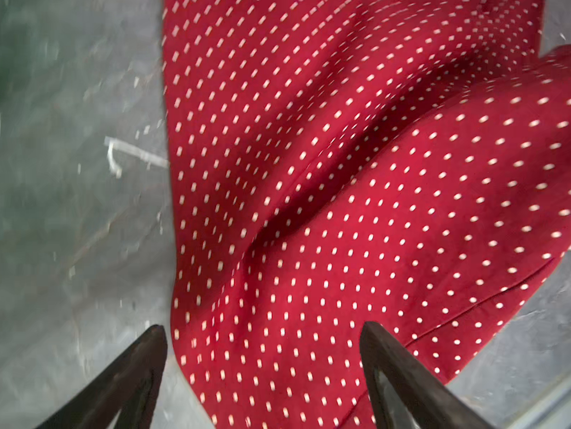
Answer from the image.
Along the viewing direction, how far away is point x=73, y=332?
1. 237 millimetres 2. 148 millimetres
2
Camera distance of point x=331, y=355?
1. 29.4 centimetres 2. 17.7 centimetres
2
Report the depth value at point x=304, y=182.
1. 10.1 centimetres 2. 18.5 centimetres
2
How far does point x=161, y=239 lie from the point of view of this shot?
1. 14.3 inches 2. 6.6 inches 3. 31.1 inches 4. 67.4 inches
2
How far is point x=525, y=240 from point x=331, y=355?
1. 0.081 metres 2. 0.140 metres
2
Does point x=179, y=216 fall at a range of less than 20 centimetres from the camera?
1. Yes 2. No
1
